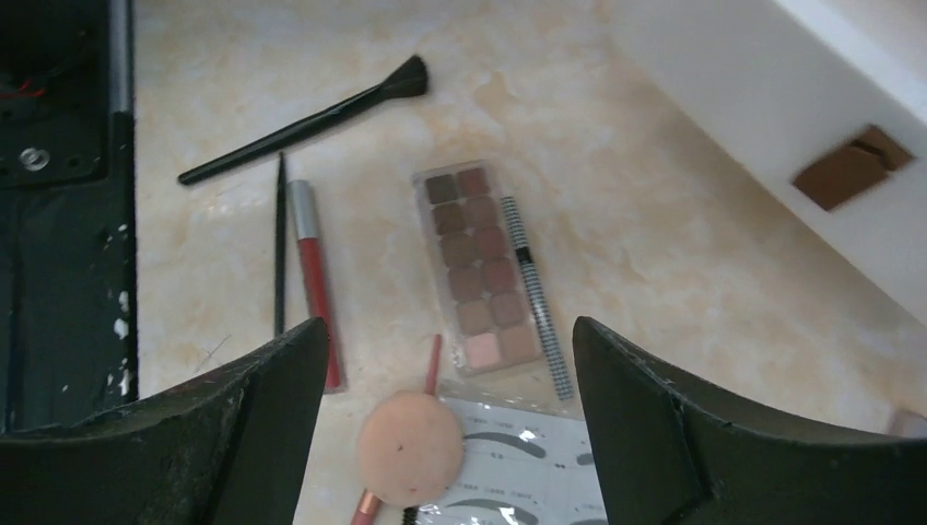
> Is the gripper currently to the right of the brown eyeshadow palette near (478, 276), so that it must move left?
no
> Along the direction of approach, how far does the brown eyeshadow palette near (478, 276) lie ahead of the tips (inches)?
4.1 in
